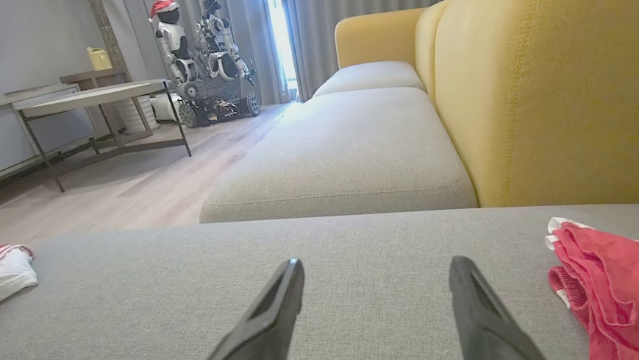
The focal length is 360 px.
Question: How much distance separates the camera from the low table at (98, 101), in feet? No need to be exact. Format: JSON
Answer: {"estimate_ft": 7}

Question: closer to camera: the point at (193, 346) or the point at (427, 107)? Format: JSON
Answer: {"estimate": "point at (193, 346)"}

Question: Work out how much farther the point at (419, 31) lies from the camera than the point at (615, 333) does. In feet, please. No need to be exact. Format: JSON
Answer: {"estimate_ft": 7}

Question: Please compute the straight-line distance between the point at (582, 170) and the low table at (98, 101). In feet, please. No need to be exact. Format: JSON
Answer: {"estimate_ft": 8}

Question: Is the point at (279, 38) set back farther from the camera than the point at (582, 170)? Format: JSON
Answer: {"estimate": true}

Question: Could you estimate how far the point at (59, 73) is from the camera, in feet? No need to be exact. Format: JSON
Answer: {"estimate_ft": 10}

